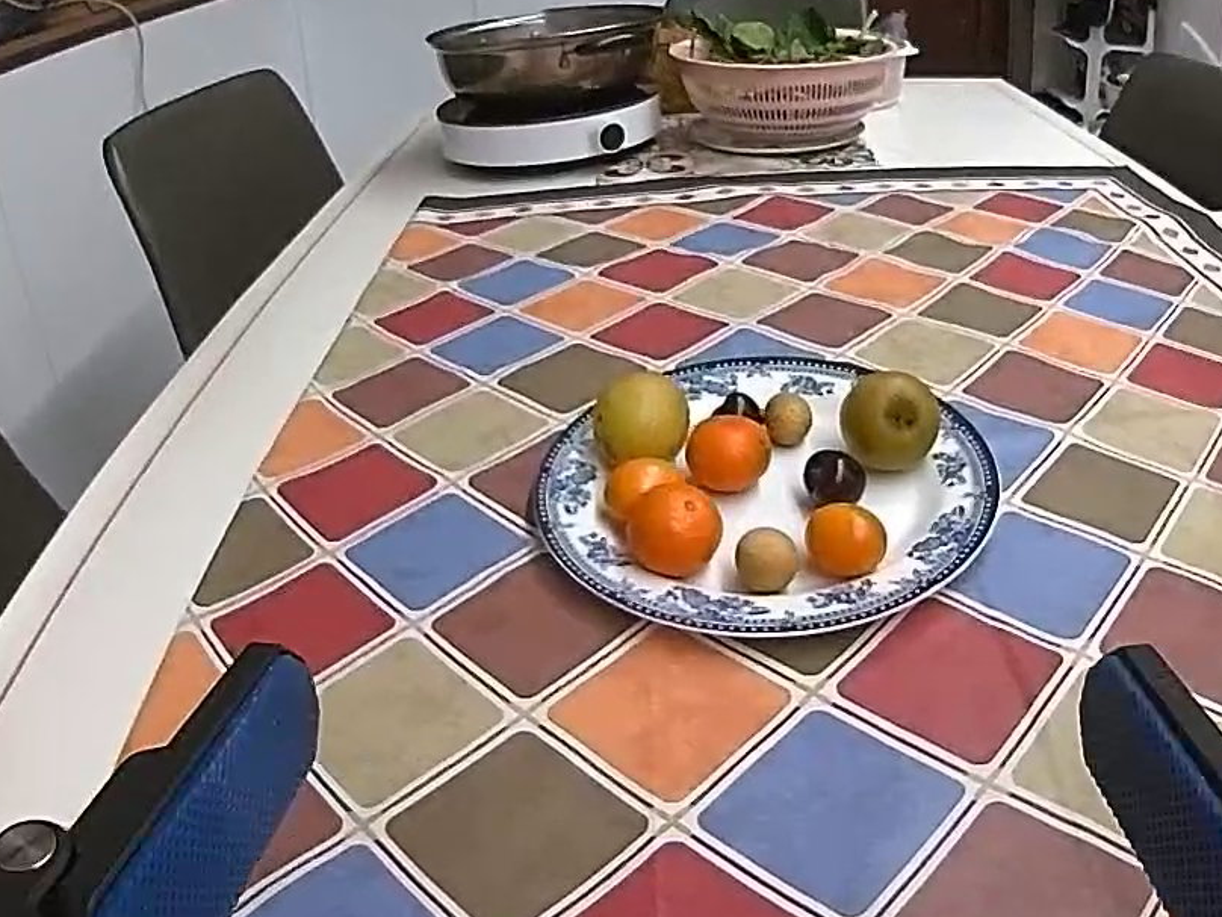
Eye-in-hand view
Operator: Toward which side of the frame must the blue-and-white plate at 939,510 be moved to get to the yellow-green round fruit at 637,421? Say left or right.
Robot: left
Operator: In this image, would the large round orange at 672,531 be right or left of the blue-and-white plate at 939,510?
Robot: left
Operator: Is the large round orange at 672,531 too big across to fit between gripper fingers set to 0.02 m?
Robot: yes
